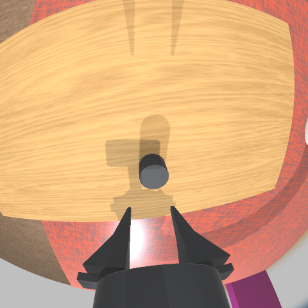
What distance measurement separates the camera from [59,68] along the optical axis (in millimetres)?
131

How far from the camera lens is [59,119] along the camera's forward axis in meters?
0.156

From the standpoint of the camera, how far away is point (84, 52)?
0.129m

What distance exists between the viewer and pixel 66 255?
28.4 cm

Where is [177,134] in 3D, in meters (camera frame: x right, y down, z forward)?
(0.028, -0.023, 0.181)

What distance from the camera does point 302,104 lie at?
0.596ft

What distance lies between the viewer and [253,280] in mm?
955

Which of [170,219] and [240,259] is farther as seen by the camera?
[240,259]

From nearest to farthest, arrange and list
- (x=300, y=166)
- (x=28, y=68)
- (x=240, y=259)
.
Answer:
(x=28, y=68) < (x=300, y=166) < (x=240, y=259)

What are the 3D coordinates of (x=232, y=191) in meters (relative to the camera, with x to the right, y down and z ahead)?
(0.131, 0.061, 0.234)

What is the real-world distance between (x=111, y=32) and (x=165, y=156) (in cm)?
15.5

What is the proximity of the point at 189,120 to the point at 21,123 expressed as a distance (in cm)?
21.3

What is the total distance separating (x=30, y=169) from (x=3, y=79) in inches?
5.39

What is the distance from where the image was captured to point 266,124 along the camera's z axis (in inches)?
7.45

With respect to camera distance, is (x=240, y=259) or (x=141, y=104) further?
(x=240, y=259)

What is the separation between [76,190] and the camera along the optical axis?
0.200m

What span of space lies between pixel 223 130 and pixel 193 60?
0.302 feet
